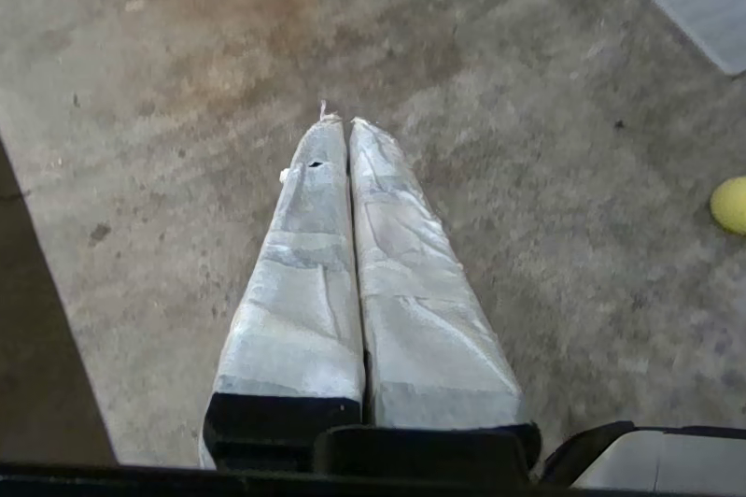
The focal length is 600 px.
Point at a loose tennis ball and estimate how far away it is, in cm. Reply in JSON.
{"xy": [743, 205], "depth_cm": 69.1}
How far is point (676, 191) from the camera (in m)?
0.754
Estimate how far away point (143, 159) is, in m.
0.772
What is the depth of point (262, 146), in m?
0.779
